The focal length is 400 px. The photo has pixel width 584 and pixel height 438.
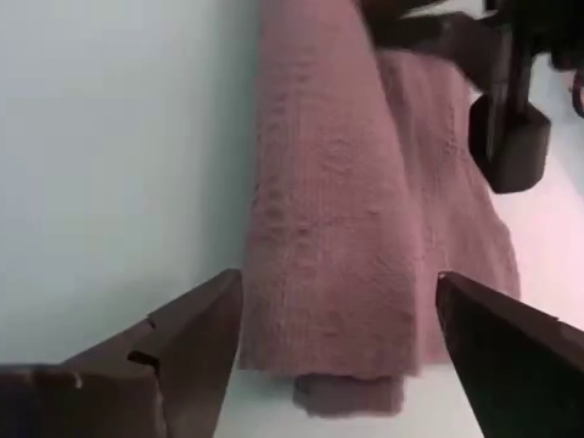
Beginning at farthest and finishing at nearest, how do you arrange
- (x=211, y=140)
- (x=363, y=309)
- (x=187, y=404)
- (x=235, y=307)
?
(x=211, y=140) > (x=363, y=309) > (x=235, y=307) > (x=187, y=404)

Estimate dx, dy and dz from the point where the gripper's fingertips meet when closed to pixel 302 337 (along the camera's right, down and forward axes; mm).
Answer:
(-9, 18, 15)

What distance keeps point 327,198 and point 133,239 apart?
2.99 inches

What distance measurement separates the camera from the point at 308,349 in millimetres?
123

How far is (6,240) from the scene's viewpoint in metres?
0.12

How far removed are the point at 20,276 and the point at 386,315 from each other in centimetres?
11.9

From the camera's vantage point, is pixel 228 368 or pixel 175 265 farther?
pixel 175 265

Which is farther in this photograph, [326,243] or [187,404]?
[326,243]

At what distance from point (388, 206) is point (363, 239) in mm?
17

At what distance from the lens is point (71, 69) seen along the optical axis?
0.511 feet

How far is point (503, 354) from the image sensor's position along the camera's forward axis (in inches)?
2.95

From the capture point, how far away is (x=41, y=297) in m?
0.13

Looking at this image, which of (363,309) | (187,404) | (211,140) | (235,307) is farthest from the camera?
(211,140)

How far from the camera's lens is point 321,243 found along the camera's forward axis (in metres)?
0.13

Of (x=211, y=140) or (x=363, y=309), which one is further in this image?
(x=211, y=140)

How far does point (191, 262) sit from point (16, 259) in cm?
6.0

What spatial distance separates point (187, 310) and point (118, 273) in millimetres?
80

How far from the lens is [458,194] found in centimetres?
22.7

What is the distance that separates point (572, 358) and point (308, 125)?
109 mm

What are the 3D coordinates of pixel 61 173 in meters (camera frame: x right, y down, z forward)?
(-0.083, -0.016, 0.142)

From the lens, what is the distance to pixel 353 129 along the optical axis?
0.15 m

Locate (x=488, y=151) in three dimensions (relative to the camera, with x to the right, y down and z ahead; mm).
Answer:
(101, -35, 200)

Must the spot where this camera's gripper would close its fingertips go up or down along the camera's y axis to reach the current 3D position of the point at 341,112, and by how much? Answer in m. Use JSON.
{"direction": "up", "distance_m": 0.060}

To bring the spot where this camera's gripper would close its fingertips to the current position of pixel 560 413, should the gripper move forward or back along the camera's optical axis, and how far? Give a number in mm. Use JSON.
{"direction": "back", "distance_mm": 48}

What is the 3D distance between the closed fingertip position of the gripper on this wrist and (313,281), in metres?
0.02

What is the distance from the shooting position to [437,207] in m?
0.22

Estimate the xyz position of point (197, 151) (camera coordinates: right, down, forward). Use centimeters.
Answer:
(-4.4, -3.1, 18.3)
